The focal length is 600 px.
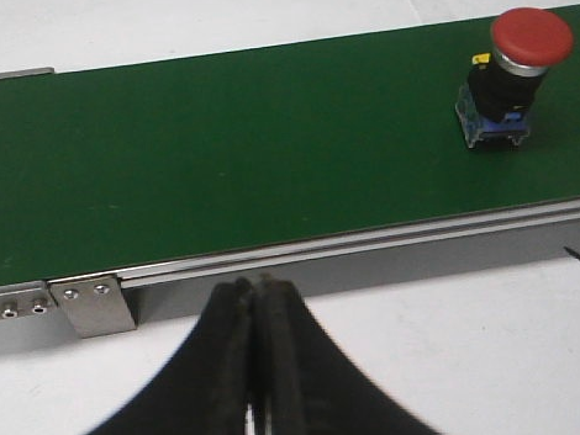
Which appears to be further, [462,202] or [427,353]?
[427,353]

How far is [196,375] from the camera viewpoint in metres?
0.084

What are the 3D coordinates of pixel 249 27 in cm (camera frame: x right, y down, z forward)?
(-3.4, -16.1, 50.4)

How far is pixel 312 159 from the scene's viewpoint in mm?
345

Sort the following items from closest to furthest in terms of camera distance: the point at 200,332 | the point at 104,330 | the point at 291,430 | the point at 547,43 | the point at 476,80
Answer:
1. the point at 291,430
2. the point at 200,332
3. the point at 547,43
4. the point at 476,80
5. the point at 104,330

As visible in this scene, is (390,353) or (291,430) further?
(390,353)

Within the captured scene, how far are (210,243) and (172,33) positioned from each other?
25.4 centimetres

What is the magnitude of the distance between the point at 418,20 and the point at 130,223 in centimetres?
32.4

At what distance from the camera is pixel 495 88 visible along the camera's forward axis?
31.6 centimetres

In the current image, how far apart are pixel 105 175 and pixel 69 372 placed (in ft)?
0.377

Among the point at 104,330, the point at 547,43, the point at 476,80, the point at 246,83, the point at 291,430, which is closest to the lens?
the point at 291,430

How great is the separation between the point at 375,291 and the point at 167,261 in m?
0.137

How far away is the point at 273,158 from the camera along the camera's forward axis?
34.5 centimetres

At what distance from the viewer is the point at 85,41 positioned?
48.9 centimetres

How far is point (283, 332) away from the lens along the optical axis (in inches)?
3.78

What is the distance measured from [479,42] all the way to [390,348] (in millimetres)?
204

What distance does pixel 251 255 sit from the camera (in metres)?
0.315

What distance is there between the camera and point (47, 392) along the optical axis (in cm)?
34.0

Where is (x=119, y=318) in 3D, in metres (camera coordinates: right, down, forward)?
(-0.097, 0.057, 0.343)

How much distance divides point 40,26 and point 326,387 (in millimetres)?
503

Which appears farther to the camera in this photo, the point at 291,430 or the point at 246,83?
the point at 246,83

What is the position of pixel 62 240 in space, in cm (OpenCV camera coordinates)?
(-11.9, 1.2, 31.3)

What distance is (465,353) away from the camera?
1.184 ft
